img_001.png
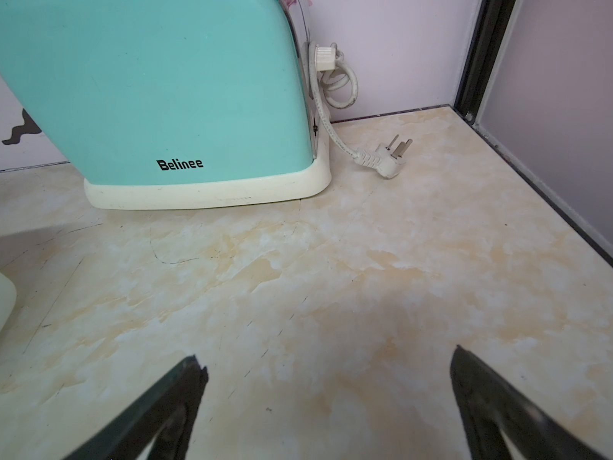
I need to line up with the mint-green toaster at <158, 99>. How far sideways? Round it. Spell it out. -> left: six inches
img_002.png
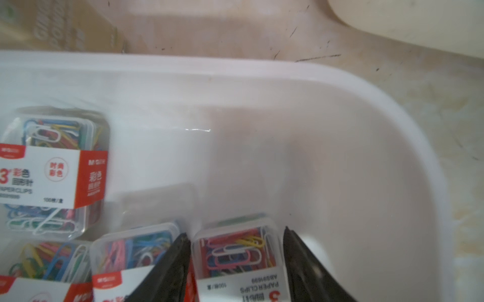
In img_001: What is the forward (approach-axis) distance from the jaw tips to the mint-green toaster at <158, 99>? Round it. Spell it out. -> seven inches
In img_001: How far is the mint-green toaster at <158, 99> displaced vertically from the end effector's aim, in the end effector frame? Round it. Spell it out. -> up: three inches
